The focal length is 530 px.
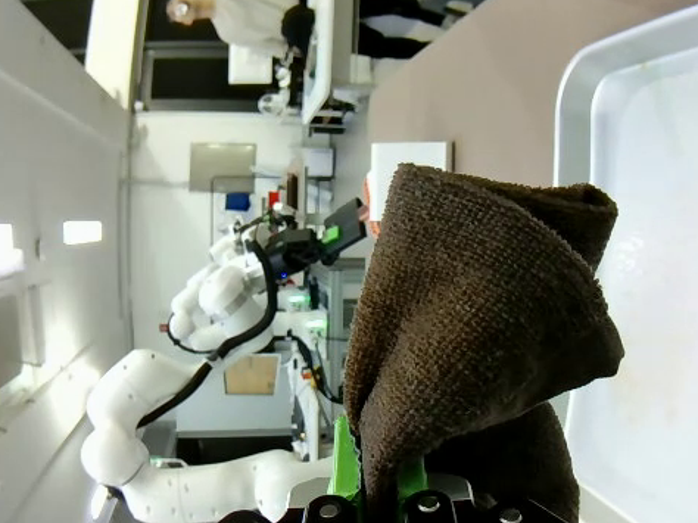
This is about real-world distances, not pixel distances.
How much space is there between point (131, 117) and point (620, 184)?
6.032 m

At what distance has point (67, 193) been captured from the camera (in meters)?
3.850

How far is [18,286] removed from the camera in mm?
2938

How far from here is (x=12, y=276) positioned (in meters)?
2.862

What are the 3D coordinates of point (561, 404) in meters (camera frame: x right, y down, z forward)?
(0.179, 0.119, 0.417)

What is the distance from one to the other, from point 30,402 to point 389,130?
3.074 meters

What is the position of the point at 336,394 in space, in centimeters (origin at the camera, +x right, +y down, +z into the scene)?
(-5.8, 60.3, 240.5)

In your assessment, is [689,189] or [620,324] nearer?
[689,189]

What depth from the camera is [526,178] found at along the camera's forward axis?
0.503m

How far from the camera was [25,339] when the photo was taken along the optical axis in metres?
2.986

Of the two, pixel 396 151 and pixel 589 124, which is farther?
pixel 396 151

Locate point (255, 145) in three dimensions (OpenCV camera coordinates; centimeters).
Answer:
(-105.5, -131.7, 592.9)

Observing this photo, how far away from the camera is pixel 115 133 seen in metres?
5.105

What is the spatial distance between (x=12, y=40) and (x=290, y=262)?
9.469ft

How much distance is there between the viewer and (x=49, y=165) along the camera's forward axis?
11.310ft

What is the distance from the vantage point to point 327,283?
252.5 centimetres

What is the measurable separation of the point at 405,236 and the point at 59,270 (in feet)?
13.662

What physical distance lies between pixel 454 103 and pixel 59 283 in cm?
378.5

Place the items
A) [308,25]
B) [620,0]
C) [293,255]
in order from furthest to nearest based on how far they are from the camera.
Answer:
[308,25] > [293,255] > [620,0]

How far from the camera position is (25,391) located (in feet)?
9.548

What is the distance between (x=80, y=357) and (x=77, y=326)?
0.254m

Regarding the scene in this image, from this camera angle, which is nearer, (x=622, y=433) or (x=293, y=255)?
(x=622, y=433)

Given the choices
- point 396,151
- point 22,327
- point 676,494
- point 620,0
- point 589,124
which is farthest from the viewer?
point 22,327
